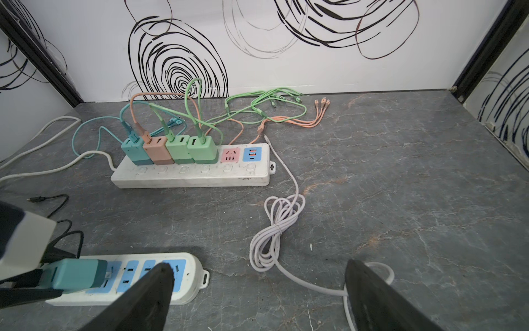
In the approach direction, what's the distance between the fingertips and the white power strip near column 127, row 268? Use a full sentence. The axial distance from the jaws to the white power strip near column 127, row 268 is 0.096 m.
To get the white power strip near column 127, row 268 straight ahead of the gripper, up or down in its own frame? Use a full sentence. For pointing at the white power strip near column 127, row 268, the required vertical shift in the gripper's frame is down.
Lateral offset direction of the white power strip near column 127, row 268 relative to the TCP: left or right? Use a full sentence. To reach the white power strip near column 127, row 268, the hand has to go left.
